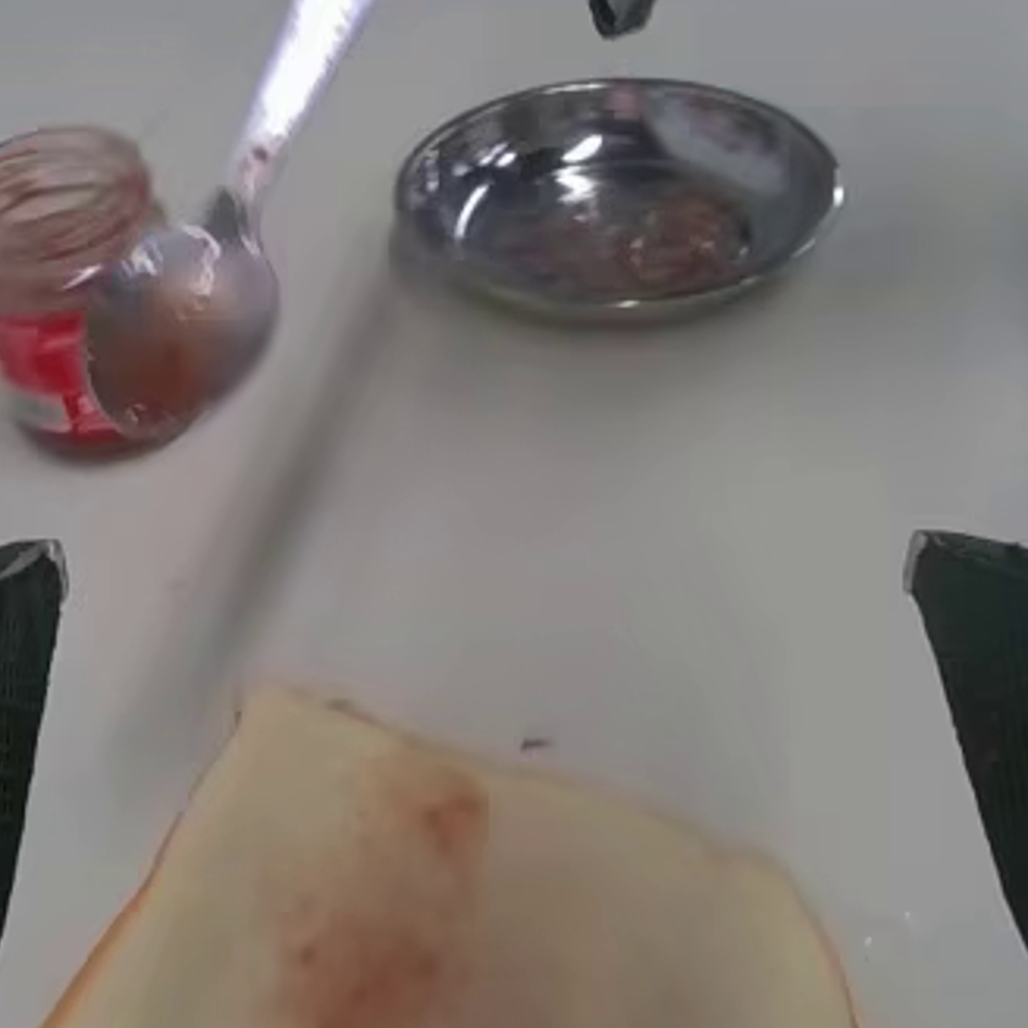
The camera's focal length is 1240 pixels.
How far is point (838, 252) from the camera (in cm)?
40.8
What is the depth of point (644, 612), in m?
0.306
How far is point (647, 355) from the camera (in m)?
0.380
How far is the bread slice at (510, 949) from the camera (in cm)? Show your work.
Physical size ≈ 14.6 cm
Opposite edges: (95, 949), (832, 949)
Size in pixels = 832 - 95 = 737 px
Distance = focal length × physical size / size in pixels = 1240 × 14.6 / 737 = 24.6 cm
